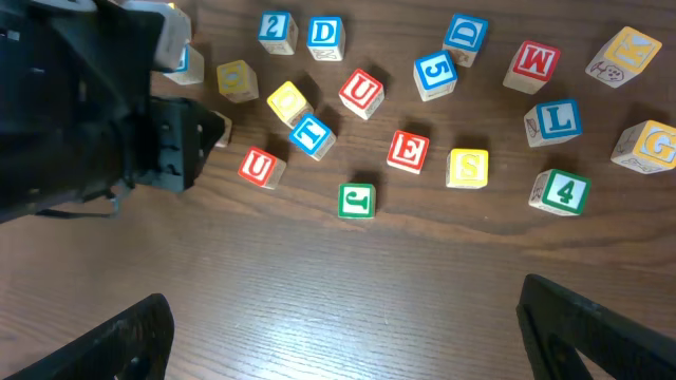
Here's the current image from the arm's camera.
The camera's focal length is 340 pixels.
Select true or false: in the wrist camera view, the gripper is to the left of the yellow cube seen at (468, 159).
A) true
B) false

A)

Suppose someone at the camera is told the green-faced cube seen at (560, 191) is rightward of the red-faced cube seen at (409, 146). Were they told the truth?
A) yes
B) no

A)

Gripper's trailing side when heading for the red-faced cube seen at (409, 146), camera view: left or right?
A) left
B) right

A)

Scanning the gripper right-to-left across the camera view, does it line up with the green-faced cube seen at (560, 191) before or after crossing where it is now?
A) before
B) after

A)

